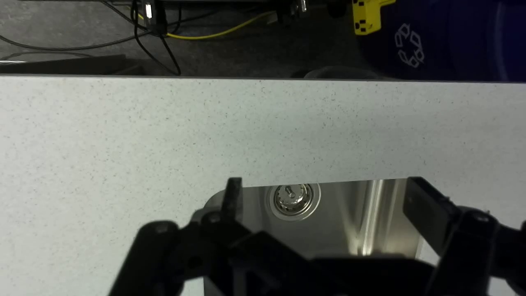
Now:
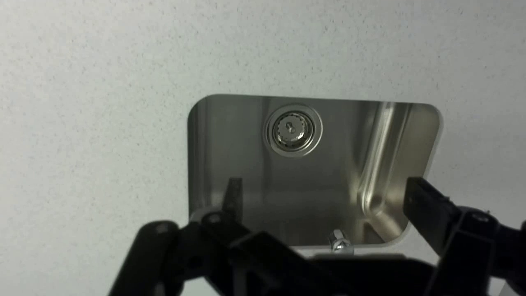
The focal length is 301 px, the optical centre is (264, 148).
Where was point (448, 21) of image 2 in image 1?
[428, 110]
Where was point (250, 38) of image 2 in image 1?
[257, 139]
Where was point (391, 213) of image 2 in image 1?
hidden
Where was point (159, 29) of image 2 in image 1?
[174, 139]
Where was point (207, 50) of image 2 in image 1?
[219, 152]
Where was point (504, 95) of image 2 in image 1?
[482, 164]
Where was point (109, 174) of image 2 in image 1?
hidden
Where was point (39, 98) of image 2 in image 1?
[60, 210]
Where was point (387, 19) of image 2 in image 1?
[376, 112]
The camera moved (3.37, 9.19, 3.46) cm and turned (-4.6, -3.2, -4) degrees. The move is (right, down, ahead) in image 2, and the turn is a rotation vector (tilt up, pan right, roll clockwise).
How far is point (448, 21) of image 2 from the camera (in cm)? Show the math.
Match in image 1: (428, 110)
Lens distortion: small
With the camera's turn undone = (428, 110) rotated by (4.6, 3.2, 4) degrees = (456, 96)
Parallax in y = 96 − 21 = 75 px
Pixels from centre = 96 − 148 = -52 px
Depth = (focal length × move down − pixels from centre × move ahead) ÷ parallax = (301 × 9.19 − (-52) × 3.46) ÷ 75 = (2766.19 − (-179.92)) ÷ 75 = 2946.11 ÷ 75 = 39.3 cm
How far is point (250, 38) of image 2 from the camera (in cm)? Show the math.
Match in image 1: (257, 139)
Lens distortion: small
With the camera's turn undone = (257, 139) rotated by (4.6, 3.2, 4) degrees = (275, 115)
Parallax in y = 115 − 38 = 77 px
Pixels from centre = 115 − 148 = -33 px
Depth = (focal length × move down − pixels from centre × move ahead) ÷ parallax = (301 × 9.19 − (-33) × 3.46) ÷ 77 = (2766.19 − (-114.18)) ÷ 77 = 2880.37 ÷ 77 = 37.4 cm
